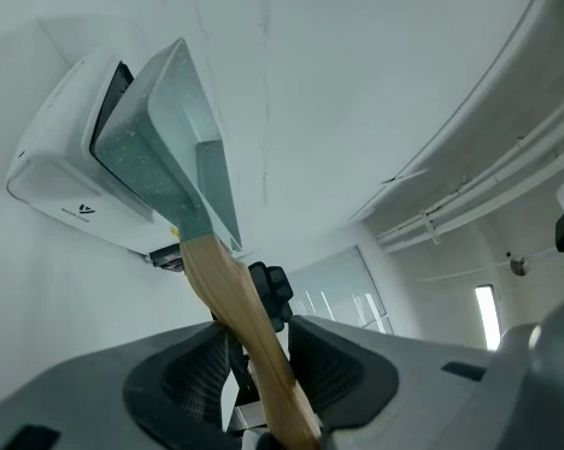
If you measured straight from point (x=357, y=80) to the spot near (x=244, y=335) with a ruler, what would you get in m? Somewhere around 0.59m.
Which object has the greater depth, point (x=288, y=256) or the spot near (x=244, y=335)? Probably point (x=288, y=256).
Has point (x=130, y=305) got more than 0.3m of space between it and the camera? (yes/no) no
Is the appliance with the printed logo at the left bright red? No, it is white.
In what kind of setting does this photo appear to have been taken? It appears to be an indoor room with pale walls and exposed pipes.
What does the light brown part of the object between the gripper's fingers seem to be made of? It seems to be wood.
